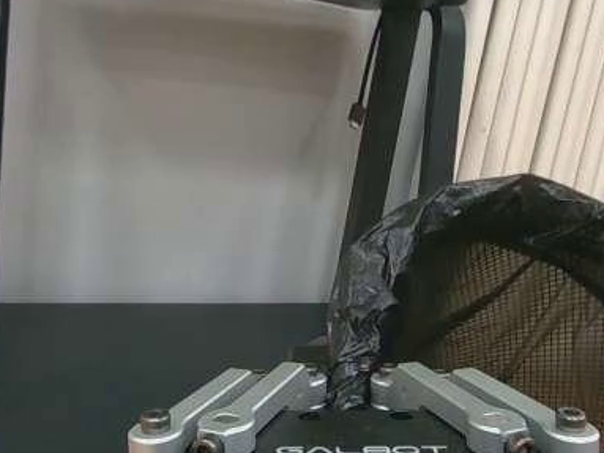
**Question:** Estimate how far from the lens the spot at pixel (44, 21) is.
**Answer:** 821mm

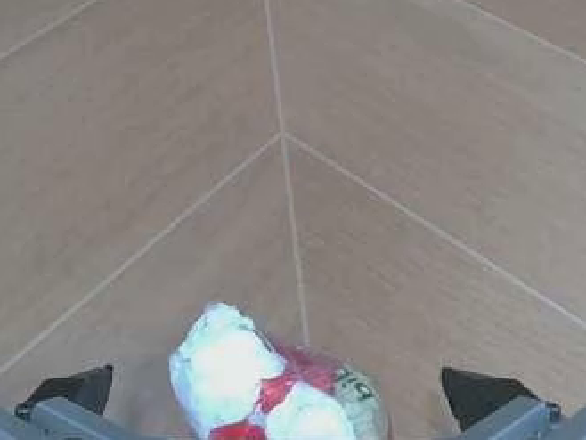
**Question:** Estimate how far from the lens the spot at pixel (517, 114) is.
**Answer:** 340mm

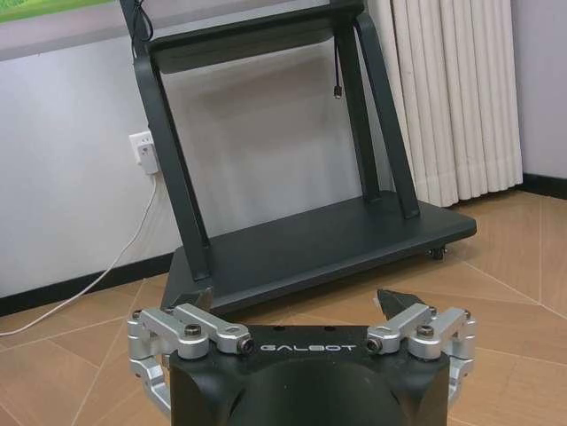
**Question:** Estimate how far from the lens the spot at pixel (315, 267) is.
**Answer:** 720mm

